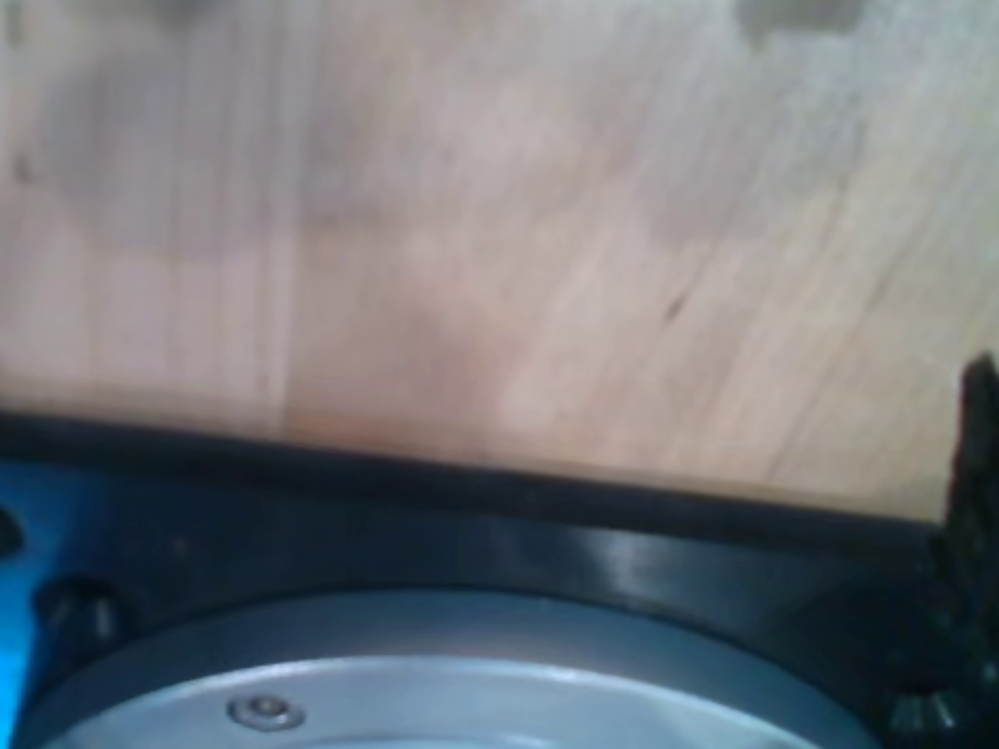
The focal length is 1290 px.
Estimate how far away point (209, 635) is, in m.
0.14
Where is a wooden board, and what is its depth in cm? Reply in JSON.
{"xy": [557, 150], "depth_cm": 10.7}
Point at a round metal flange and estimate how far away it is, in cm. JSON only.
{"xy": [461, 703], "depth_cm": 13.8}
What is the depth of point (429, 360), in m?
0.12
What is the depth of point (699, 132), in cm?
10.4
